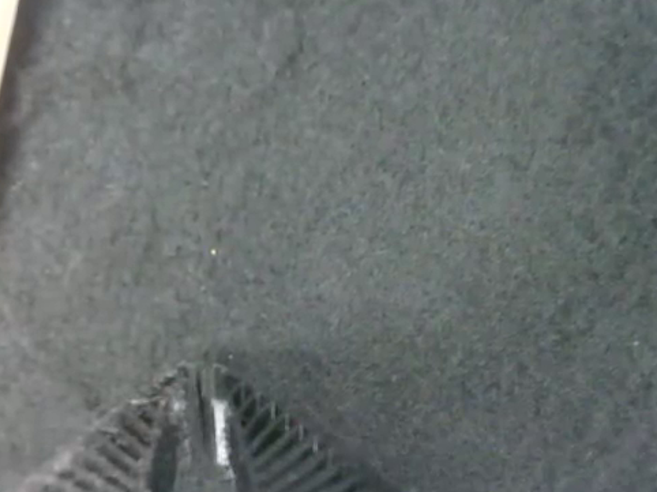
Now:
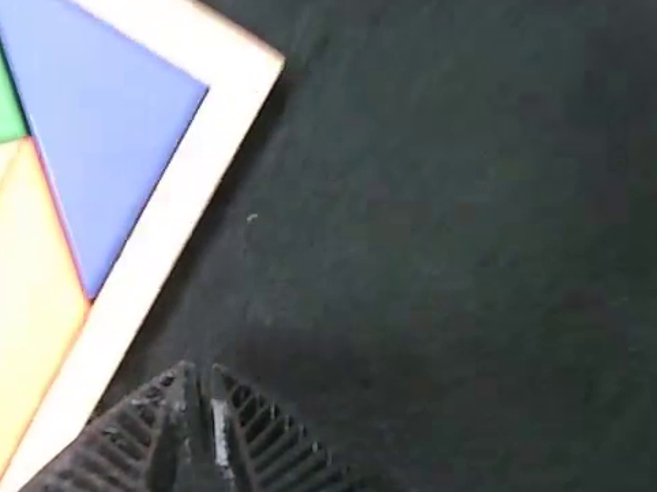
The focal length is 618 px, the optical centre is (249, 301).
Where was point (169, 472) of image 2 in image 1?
on the gripper
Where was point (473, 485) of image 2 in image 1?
out of view
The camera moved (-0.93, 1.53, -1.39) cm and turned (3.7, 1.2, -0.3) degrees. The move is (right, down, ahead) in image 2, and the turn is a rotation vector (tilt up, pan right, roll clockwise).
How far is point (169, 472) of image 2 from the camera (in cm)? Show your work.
Match in image 1: it moves with the camera, so can't triangulate
Depth by eye ≈ 10.8 cm
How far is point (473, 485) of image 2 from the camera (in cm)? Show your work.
Match in image 1: out of view, so can't triangulate
Depth by eye ≈ 14.5 cm
